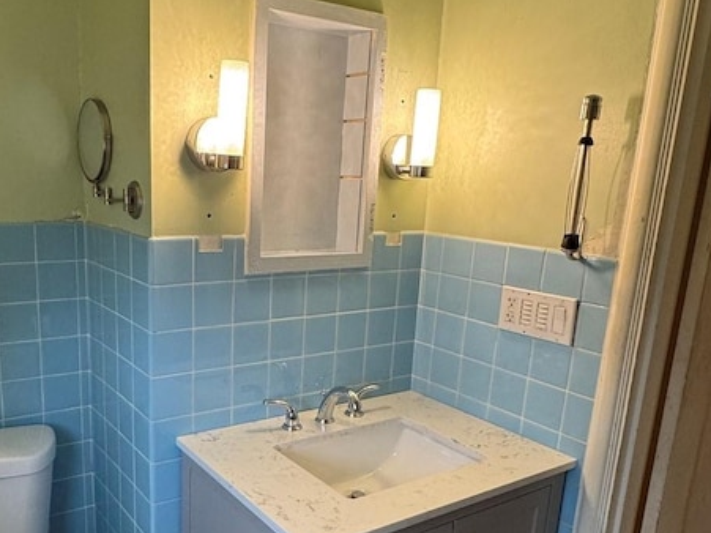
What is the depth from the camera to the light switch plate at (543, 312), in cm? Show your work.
Edge pixels: (499, 308), (576, 323)
Actual size across the line of sight ≈ 19.5 cm
Size in pixels = √((576 − 499)² + (323 − 308)²) = 78 px
Focal length ≈ 620 px
Depth = focal length × actual size / size in pixels = 620 × 19.5 / 78 = 155.0 cm
